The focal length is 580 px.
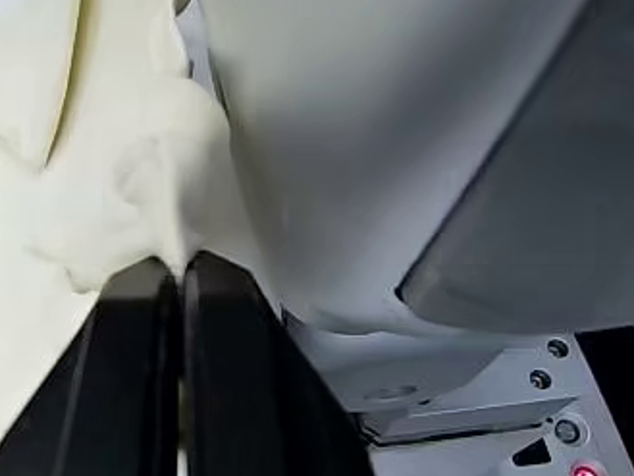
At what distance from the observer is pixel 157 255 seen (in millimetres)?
93

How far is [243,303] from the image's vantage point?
0.07 meters

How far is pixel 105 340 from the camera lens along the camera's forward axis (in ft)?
0.22

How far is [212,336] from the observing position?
6.7 centimetres

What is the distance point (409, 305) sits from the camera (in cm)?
11.9

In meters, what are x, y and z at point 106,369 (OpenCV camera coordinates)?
(-0.024, 0.015, 0.063)

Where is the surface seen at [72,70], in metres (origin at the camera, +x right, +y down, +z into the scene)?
(-0.117, -0.081, 0.268)

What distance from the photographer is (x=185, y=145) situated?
100 millimetres

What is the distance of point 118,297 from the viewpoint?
74mm

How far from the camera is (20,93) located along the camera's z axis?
0.27 m

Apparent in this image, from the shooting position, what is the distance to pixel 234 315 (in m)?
0.07
